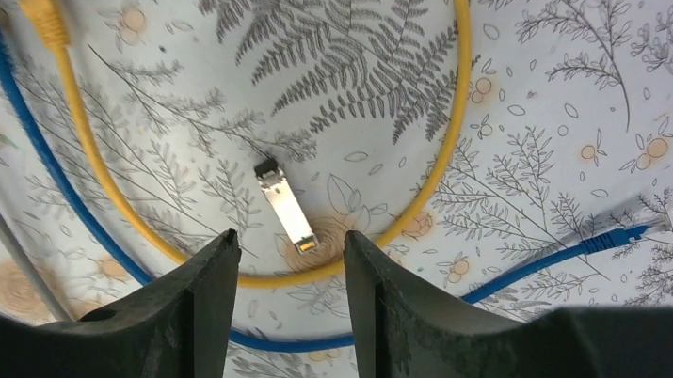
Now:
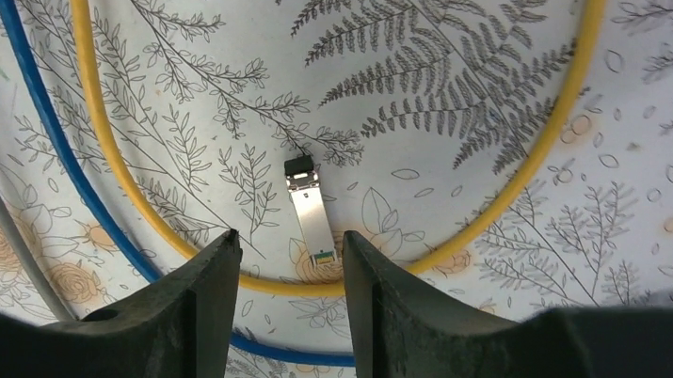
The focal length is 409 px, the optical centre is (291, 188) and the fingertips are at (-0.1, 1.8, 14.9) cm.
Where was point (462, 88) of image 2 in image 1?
[381, 77]
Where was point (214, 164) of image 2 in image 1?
[197, 182]
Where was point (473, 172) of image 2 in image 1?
[411, 143]
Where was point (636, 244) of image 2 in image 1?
[565, 176]
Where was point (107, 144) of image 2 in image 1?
[107, 181]
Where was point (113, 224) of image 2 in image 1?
[123, 254]
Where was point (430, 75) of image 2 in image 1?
[353, 72]
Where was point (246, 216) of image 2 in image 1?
[233, 222]
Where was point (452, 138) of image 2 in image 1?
[385, 119]
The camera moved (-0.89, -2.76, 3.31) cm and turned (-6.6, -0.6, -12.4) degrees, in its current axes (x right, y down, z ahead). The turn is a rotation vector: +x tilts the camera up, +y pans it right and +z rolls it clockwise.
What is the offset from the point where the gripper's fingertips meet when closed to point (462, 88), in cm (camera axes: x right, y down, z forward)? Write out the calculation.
In image 1: (381, 77)
Lens distortion: small
Without the rotation = (381, 77) rotated by (6.6, 0.6, 12.4) degrees = (417, 48)
Parallax in x = 417 - 462 = -45 px
Pixels from centre = 417 - 291 = 126 px
Depth = (focal length × move right - pixels from centre × move ahead) / parallax = (409 × (-0.89) - 126 × 3.31) / (-45) = (-364.01 - 417.06) / (-45) = -781.07 / (-45) = 17.4 cm
Right of the camera = (x - centre x) × depth / focal length = (462 - 291) × 17.4 / 409 = 7.3 cm
Down from the camera = (y - centre y) × depth / focal length = (88 - 188) × 17.4 / 409 = -4.3 cm
From the fingertips = (right, down, depth) - fingertips = (7.3, -4.3, 17.4) - (-0.1, 1.8, 14.9) = (7.4, -6.1, 2.5) cm
Would closing now pinch that exact spot? no
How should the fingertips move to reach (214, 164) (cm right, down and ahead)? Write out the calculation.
In image 1: (197, 182)
Lens distortion: small
Without the rotation = (197, 182) rotated by (6.6, 0.6, 12.4) degrees = (209, 115)
Parallax in y = 115 - 164 = -49 px
Pixels from centre = 115 - 188 = -73 px
Depth = (focal length × move down - pixels from centre × move ahead) / parallax = (409 × (-2.76) - (-73) × 3.31) / (-49) = (-1128.84 - (-241.63)) / (-49) = -887.21 / (-49) = 18.1 cm
Right of the camera = (x - centre x) × depth / focal length = (214 - 291) × 18.1 / 409 = -3.4 cm
Down from the camera = (y - centre y) × depth / focal length = (164 - 188) × 18.1 / 409 = -1.1 cm
From the fingertips = (right, down, depth) - fingertips = (-3.4, -1.1, 18.1) - (-0.1, 1.8, 14.9) = (-3.3, -2.9, 3.2) cm
Would closing now pinch that exact spot? no
